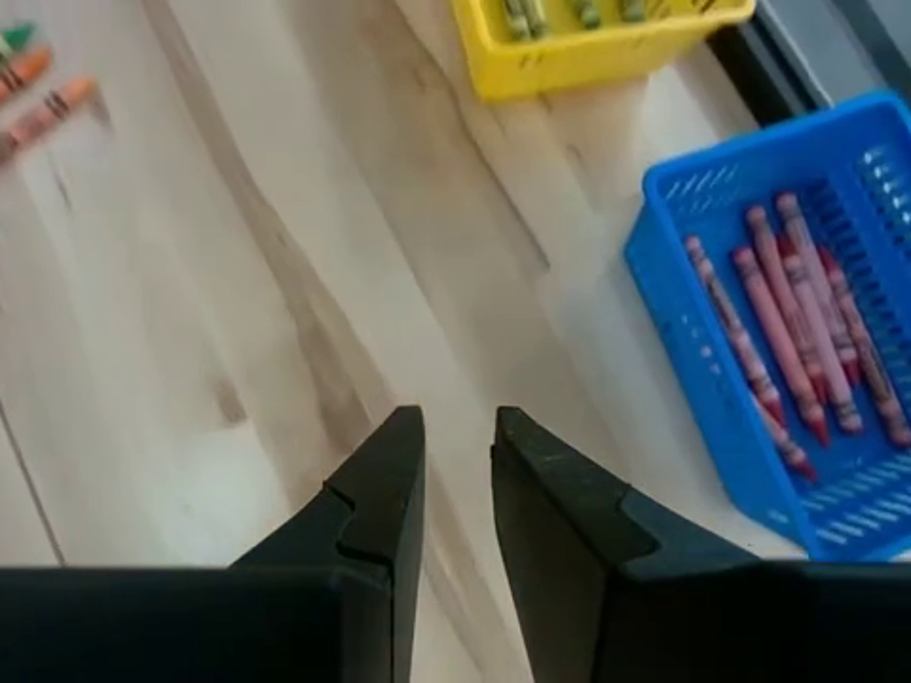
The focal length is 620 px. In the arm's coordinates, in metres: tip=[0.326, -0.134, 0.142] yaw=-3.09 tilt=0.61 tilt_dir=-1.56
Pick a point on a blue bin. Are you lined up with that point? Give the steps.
Blue bin: at (845, 154)
Spot straight below the gripper: (425, 470)
Offset right in the picture ≈ 0.173 m
Offset up in the picture ≈ 0.128 m
Picture right, in the arm's axes = (cos(yaw), sin(yaw)) = (cos(-3.09), sin(-3.09)) = (-0.999, -0.052)
Picture up, in the arm's axes = (-sin(yaw), cos(yaw)) = (0.052, -0.999)
Move = offset right × picture right + offset up × picture up = 0.173 × (-0.999, -0.052) + 0.128 × (0.052, -0.999) = (-0.166, -0.137) m
Target = tip + move = (0.326, -0.134) + (-0.166, -0.137) = (0.160, -0.271) m
Length of the move = √((-0.166)² + (-0.137)²) = 0.215 m
Lined up (within 0.02 m)? 0.215 ≥ 0.02, so no
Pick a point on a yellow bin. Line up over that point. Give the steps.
Yellow bin: at (576, 57)
Spot straight below the gripper: (425, 470)
Offset right in the picture ≈ 0.057 m
Offset up in the picture ≈ 0.160 m
Picture right, in the arm's axes = (cos(yaw), sin(yaw)) = (cos(-3.09), sin(-3.09)) = (-0.999, -0.052)
Picture up, in the arm's axes = (-sin(yaw), cos(yaw)) = (0.052, -0.999)
Move = offset right × picture right + offset up × picture up = 0.057 × (-0.999, -0.052) + 0.160 × (0.052, -0.999) = (-0.049, -0.163) m
Target = tip + move = (0.326, -0.134) + (-0.049, -0.163) = (0.277, -0.297) m
Length of the move = √((-0.049)² + (-0.163)²) = 0.170 m
Already lined up (within 0.02 m)? 0.170 ≥ 0.02, so no
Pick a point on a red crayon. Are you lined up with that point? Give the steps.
Red crayon: at (744, 257)
Spot straight below the gripper: (425, 470)
Offset right in the picture ≈ 0.141 m
Offset up in the picture ≈ 0.093 m
Picture right, in the arm's axes = (cos(yaw), sin(yaw)) = (cos(-3.09), sin(-3.09)) = (-0.999, -0.052)
Picture up, in the arm's axes = (-sin(yaw), cos(yaw)) = (0.052, -0.999)
Move = offset right × picture right + offset up × picture up = 0.141 × (-0.999, -0.052) + 0.093 × (0.052, -0.999) = (-0.136, -0.100) m
Target = tip + move = (0.326, -0.134) + (-0.136, -0.100) = (0.190, -0.234) m
Length of the move = √((-0.136)² + (-0.100)²) = 0.169 m
Lined up (within 0.02 m)? 0.169 ≥ 0.02, so no
